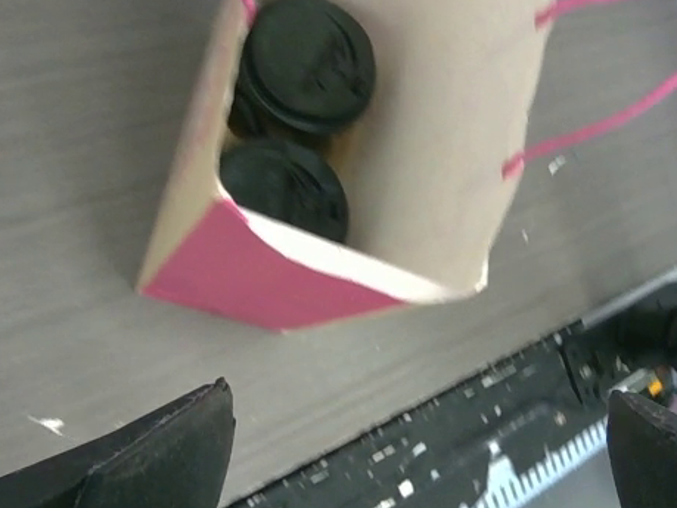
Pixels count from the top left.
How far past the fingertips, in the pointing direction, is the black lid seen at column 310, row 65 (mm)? Still 291 mm.
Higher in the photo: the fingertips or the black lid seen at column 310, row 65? In the photo, the black lid seen at column 310, row 65 appears higher than the fingertips.
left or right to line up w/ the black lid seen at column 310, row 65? Left!
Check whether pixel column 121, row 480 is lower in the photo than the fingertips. Yes.
